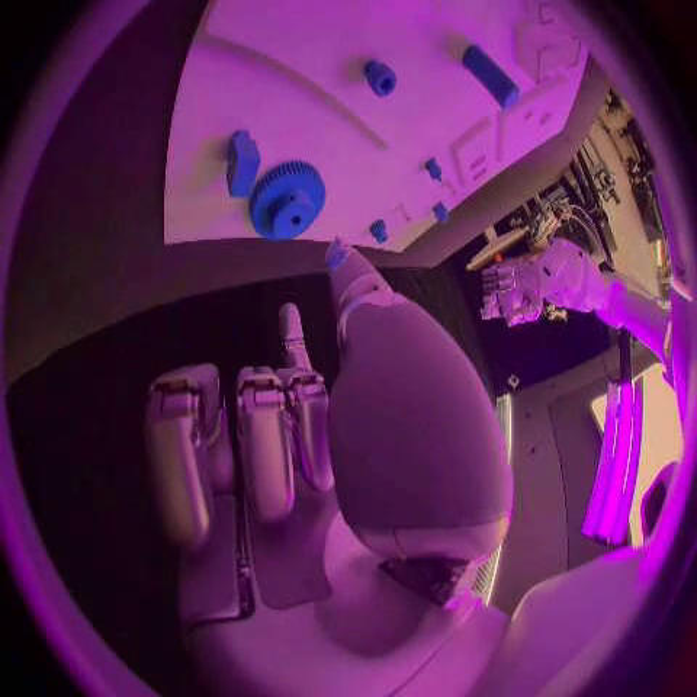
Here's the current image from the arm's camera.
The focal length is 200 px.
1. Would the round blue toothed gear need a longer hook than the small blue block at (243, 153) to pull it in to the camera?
Yes
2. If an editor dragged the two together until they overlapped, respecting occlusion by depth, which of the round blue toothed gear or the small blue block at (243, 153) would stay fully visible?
The small blue block
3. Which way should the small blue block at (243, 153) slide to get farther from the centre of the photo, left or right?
Left
